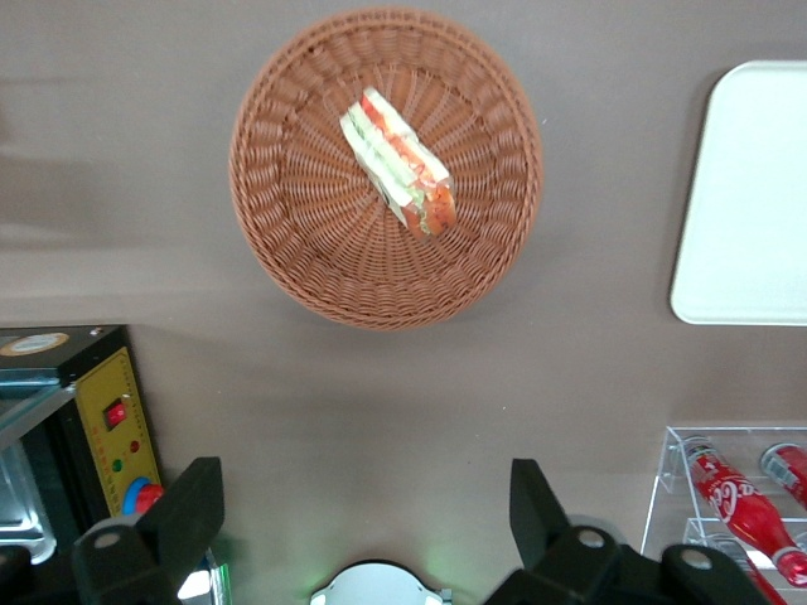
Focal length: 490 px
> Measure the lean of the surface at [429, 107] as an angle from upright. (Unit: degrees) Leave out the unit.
90
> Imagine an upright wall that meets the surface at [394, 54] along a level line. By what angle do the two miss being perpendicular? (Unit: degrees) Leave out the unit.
52
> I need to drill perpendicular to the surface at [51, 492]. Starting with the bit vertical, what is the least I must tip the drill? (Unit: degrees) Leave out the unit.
12
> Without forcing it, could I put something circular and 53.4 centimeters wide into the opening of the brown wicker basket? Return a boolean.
False
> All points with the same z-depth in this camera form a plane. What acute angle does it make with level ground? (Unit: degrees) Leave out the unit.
18
